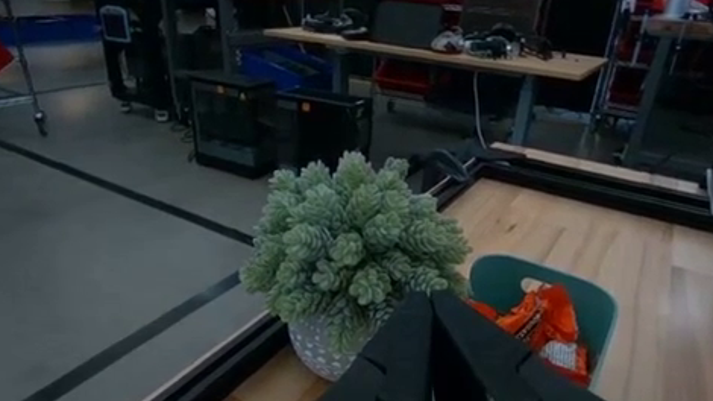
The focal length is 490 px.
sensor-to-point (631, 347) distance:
0.37 meters
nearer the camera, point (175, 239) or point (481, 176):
Point (481, 176)
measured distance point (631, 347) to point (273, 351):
0.28 meters
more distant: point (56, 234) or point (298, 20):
Point (298, 20)
